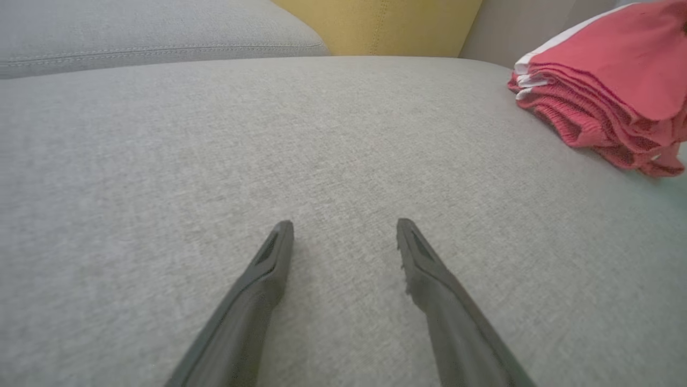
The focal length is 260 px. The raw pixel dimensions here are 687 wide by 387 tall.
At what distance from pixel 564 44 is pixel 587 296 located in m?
0.258

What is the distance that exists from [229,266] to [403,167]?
114 mm

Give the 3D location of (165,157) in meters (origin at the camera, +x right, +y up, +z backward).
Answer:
(-0.092, 0.024, -0.133)

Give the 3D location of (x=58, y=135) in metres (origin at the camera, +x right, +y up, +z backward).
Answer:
(-0.151, 0.037, -0.131)

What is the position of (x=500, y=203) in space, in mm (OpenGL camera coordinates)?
(96, 1, -159)

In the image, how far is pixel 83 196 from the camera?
0.109m

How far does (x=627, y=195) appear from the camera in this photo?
20.1 centimetres

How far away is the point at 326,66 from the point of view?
269mm

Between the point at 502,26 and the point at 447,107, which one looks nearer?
the point at 447,107

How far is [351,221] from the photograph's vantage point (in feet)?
0.415

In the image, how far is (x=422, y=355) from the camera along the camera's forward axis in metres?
0.090

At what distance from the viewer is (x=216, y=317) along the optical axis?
66 millimetres

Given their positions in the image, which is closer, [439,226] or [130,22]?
[439,226]

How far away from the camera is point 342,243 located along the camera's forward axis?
0.381ft

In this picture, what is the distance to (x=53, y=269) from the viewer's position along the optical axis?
3.42 inches

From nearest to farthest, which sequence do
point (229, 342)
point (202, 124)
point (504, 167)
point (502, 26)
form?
point (229, 342) < point (202, 124) < point (504, 167) < point (502, 26)

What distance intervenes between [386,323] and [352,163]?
0.094 metres

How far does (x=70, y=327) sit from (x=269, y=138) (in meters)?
0.122

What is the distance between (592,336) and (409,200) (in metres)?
0.099

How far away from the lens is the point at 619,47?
21.2 cm

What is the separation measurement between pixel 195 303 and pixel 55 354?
3.9 centimetres

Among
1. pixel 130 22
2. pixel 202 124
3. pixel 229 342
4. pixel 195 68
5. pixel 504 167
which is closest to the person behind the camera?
pixel 229 342

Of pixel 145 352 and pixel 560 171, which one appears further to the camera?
pixel 560 171
